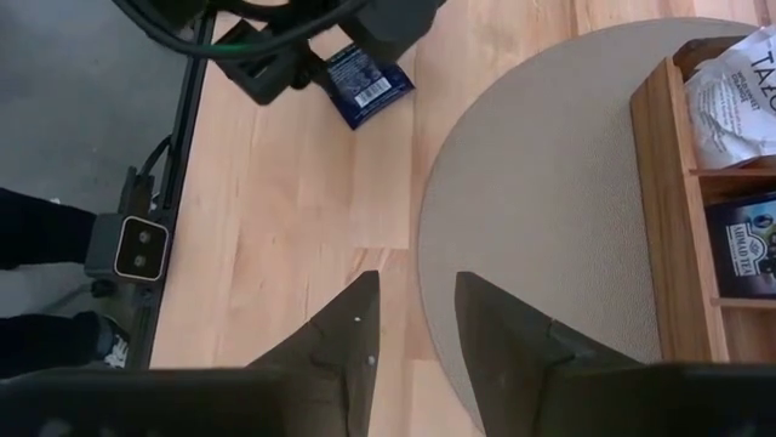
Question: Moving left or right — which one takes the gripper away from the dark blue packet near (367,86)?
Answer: right

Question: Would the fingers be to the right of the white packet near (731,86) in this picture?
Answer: No

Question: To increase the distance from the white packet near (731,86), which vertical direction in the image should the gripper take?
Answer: down

